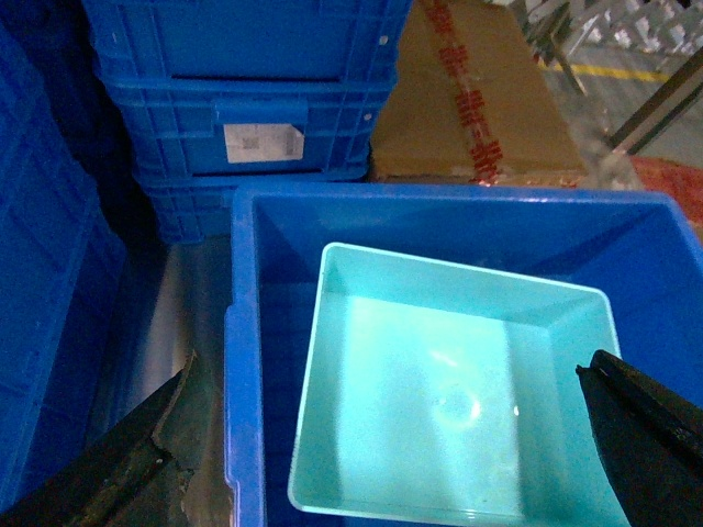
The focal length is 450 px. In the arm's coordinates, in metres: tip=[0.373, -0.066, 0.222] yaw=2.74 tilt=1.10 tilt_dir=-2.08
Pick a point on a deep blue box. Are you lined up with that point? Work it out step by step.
Deep blue box: at (177, 38)
Where the gripper would land if lowered straight down: (304, 497)
Error right in the picture ≈ -0.148 m
Error up in the picture ≈ 0.380 m
Picture right, in the arm's axes = (cos(yaw), sin(yaw)) = (cos(2.74), sin(2.74)) = (-0.920, 0.391)
Picture up, in the arm's axes = (-sin(yaw), cos(yaw)) = (-0.391, -0.920)
Move = error right * picture right + error up * picture up = -0.148 * (-0.920, 0.391) + 0.380 * (-0.391, -0.920) = (-0.012, -0.407) m
Goal = tip + move = (0.373, -0.066) + (-0.012, -0.407) = (0.361, -0.473) m
Distance to move = sqrt((-0.012)^2 + (-0.407)^2) = 0.407 m
Lined up (within 0.02 m)? 0.407 >= 0.02, so no
